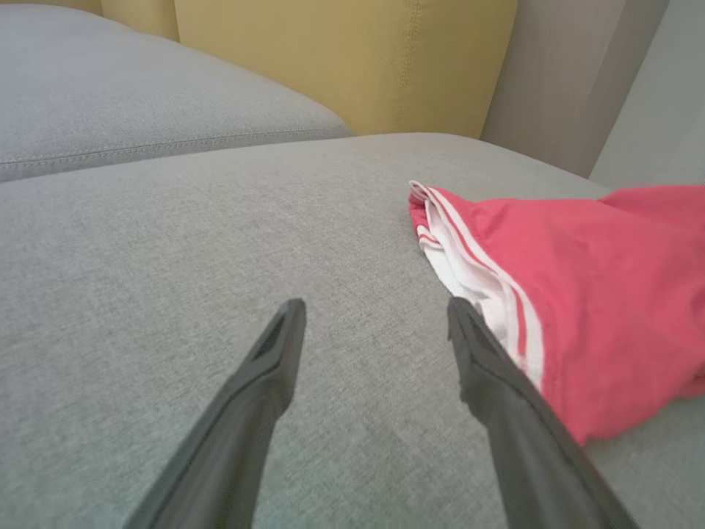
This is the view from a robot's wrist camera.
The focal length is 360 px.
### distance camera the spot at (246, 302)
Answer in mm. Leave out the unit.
169

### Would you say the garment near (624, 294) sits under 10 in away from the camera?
Yes

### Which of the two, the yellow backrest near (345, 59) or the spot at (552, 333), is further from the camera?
yellow backrest near (345, 59)

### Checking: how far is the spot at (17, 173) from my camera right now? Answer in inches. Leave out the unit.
15.6

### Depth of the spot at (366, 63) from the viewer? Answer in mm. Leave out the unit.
665

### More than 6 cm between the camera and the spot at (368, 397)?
Yes

